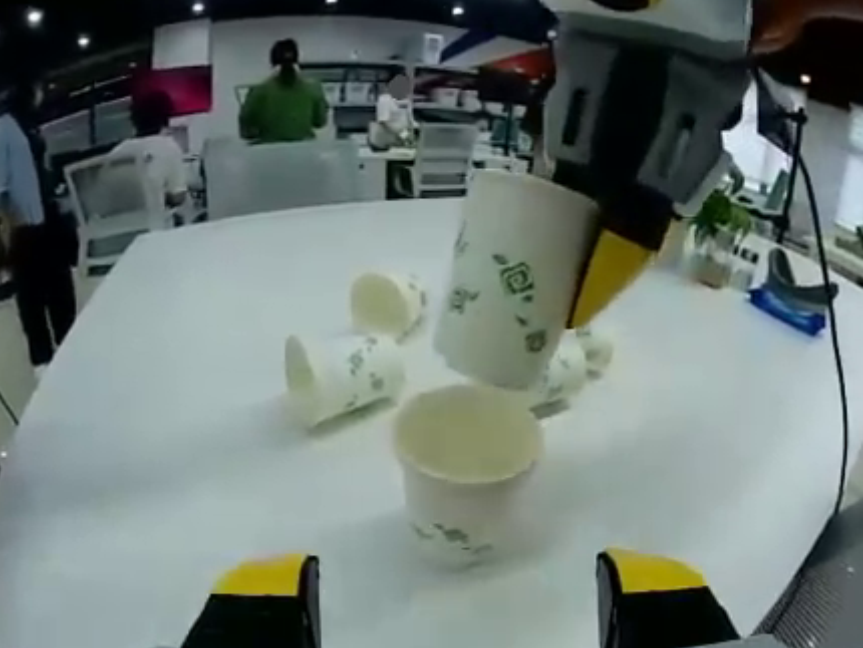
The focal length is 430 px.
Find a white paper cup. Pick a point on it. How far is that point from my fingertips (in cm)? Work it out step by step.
Where the fingertips would meet: pixel (447, 525), depth ≈ 12.4 cm
White paper cup: pixel (466, 440), depth ≈ 20.3 cm
Forward = object depth − fingertip depth = 20.3 − 12.4 = 7.9 cm
Right of the fingertips ≈ 0.8 cm
Down from the fingertips ≈ -1.2 cm
Straight-line distance = √(forward² + right² + down²) = √(7.9² + 0.8² + (-1.2)²) = 8.0 cm
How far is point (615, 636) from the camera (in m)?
0.070
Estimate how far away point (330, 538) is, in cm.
24.4
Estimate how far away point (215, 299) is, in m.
0.531
